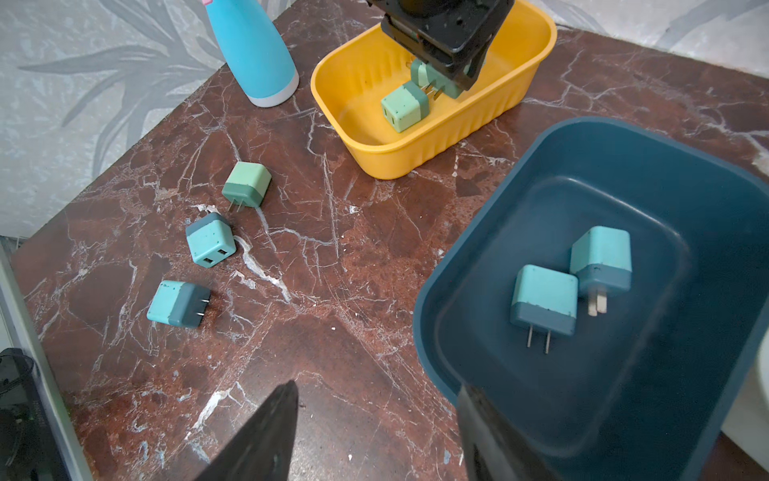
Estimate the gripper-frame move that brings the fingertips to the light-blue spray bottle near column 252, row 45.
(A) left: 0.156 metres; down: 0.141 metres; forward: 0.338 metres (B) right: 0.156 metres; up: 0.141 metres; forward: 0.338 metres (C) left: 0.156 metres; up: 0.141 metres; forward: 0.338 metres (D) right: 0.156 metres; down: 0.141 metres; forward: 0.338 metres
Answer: C
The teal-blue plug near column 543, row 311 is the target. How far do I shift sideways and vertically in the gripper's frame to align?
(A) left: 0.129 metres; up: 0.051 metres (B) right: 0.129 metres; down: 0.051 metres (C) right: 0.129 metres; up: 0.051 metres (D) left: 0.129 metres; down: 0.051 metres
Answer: B
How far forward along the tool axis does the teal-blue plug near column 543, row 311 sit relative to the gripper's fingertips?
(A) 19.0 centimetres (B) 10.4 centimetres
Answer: B
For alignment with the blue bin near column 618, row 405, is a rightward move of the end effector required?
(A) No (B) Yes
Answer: B
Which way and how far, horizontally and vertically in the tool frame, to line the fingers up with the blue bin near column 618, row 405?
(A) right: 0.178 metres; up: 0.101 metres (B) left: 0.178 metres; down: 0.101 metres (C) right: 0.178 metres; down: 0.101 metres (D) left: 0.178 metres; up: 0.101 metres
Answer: C
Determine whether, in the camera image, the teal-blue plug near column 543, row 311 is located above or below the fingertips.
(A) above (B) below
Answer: A
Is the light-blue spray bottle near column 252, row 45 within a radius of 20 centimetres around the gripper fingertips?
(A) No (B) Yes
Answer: A
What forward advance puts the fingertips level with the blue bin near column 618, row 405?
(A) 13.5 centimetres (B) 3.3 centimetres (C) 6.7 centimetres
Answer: C
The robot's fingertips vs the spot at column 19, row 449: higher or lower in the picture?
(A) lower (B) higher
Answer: B
